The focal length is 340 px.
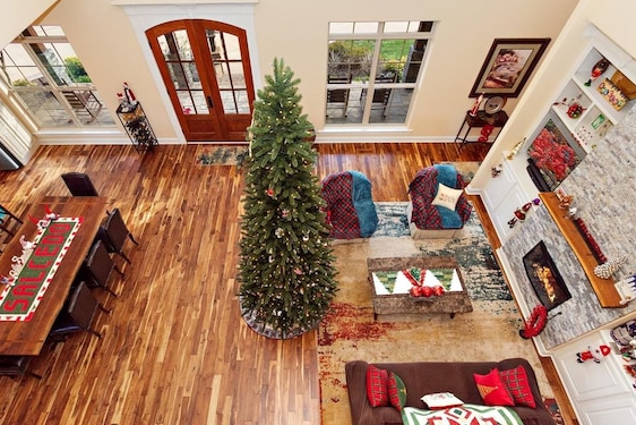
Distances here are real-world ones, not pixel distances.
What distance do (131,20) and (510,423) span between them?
20.5 ft

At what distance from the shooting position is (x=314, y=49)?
4.90m

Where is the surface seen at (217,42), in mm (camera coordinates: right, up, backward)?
(-1446, 2434, -4860)

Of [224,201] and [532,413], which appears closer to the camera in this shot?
[532,413]

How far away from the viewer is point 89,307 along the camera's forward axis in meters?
3.62

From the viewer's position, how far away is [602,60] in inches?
149

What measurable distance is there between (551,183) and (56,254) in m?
5.95

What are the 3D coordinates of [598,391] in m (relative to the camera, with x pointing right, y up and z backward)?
(2.68, -1.72, -3.34)

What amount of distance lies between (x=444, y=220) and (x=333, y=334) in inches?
85.3

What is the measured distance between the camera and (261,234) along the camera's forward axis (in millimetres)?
3001

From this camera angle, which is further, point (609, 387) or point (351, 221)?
point (351, 221)

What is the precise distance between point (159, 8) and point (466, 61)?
14.3 ft

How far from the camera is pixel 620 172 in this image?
3167 mm

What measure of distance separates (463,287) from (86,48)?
237 inches

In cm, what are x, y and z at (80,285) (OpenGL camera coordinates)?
(-255, -78, -350)

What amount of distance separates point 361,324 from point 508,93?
172 inches

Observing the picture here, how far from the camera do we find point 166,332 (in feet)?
13.2

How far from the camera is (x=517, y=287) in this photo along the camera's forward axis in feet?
14.5

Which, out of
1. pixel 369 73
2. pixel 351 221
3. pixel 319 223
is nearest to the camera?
pixel 319 223

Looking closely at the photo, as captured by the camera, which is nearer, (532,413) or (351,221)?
(532,413)

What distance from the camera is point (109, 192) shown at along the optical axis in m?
5.47

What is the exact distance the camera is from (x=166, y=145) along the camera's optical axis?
621 cm

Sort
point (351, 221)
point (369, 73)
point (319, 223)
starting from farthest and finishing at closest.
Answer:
1. point (369, 73)
2. point (351, 221)
3. point (319, 223)
